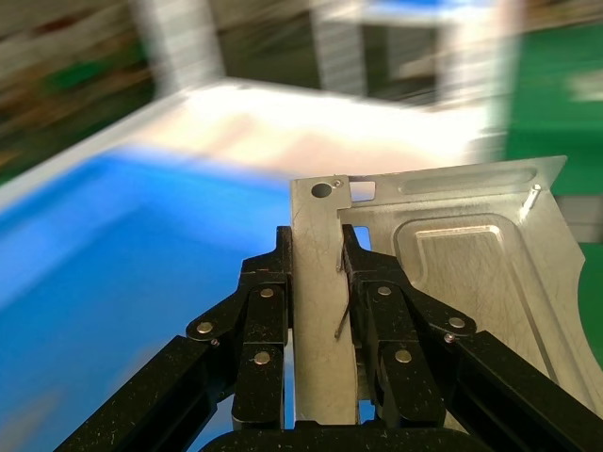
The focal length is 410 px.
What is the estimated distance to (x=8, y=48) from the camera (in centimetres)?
260.9

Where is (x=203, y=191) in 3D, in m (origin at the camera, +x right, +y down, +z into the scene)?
(-0.096, -0.034, 0.400)

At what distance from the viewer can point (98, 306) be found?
0.356 metres

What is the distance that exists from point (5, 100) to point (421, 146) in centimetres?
312.8

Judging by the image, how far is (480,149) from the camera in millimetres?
546

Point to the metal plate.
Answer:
[452,283]

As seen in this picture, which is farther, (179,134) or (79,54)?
(79,54)

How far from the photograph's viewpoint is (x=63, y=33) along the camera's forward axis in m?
2.749

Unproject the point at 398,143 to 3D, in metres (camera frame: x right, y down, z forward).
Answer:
(0.135, -0.116, 0.582)

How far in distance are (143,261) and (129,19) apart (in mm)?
3189

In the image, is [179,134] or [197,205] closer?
[197,205]

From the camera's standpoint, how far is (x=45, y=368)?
310mm

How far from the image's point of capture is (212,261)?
0.394 m

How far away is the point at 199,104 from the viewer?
735 millimetres

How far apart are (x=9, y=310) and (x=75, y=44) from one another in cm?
308.1

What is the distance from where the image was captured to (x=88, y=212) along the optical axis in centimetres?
41.1

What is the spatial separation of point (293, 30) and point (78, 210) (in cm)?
279.8

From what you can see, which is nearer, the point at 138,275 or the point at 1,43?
the point at 138,275
